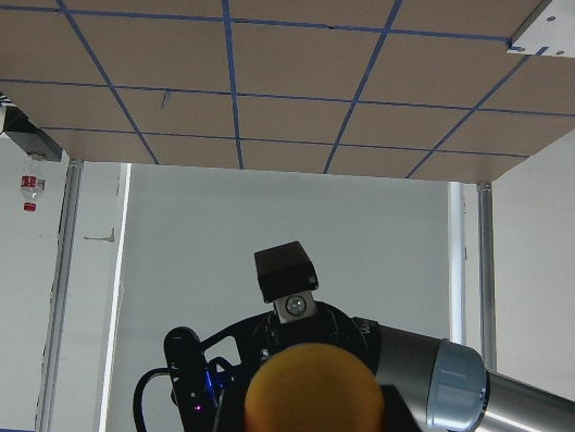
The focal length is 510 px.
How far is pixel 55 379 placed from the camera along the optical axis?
1.30 meters

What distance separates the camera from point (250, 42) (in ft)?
2.70

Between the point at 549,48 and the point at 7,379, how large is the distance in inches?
101.36

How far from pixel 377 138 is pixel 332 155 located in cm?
15.3

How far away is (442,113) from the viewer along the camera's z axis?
3.467 feet

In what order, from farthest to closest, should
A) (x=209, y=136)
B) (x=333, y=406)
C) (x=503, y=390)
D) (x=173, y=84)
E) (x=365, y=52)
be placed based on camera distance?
(x=209, y=136), (x=173, y=84), (x=365, y=52), (x=503, y=390), (x=333, y=406)

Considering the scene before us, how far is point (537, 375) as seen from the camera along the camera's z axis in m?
2.41

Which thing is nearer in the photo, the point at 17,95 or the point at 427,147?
the point at 17,95

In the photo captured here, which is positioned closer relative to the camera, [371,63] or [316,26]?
[316,26]

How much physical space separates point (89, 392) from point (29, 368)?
1.026 ft

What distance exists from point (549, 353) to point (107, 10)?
246.6 centimetres

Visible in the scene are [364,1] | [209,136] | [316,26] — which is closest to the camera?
[364,1]

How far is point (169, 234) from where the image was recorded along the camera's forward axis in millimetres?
2487

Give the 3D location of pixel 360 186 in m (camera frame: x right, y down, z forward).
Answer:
(0.362, -0.145, 2.534)

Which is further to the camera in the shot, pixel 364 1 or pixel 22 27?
pixel 22 27

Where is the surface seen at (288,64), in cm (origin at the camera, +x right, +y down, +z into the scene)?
(0.2, -26.2, 88.7)

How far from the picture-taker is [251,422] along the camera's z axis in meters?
0.14

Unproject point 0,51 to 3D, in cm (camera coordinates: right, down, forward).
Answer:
(-48.4, -27.7, 84.5)

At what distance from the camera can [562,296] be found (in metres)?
2.48

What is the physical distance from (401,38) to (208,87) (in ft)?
1.22

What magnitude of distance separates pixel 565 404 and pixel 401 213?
2102mm

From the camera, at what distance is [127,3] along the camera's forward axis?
28.62 inches

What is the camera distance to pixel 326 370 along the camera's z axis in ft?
0.46
